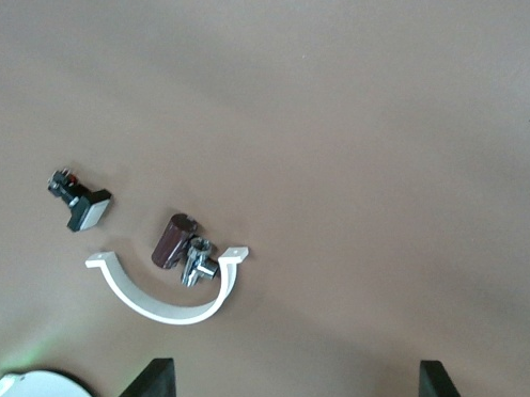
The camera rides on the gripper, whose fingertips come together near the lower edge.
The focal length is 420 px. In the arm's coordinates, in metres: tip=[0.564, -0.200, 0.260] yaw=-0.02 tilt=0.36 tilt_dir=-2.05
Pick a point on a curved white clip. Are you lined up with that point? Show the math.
Curved white clip: pixel (166, 313)
Spot straight below the gripper: (355, 183)
Gap right in the image ≈ -0.229 m
Gap up in the image ≈ -0.172 m
Image right, in the arm's axes = (cos(yaw), sin(yaw)) = (cos(-0.02), sin(-0.02)) = (1.000, -0.020)
Image up, in the arm's axes = (-sin(yaw), cos(yaw)) = (0.020, 1.000)
Move = gap right * image right + gap up * image up = -0.229 * (1.000, -0.020) + (-0.172) * (0.020, 1.000) = (-0.232, -0.167) m
Target = tip + move = (0.564, -0.200) + (-0.232, -0.167) = (0.332, -0.367) m
Distance to move = sqrt((-0.232)^2 + (-0.167)^2) = 0.286 m
Lined up (within 0.02 m)? 0.286 >= 0.02, so no
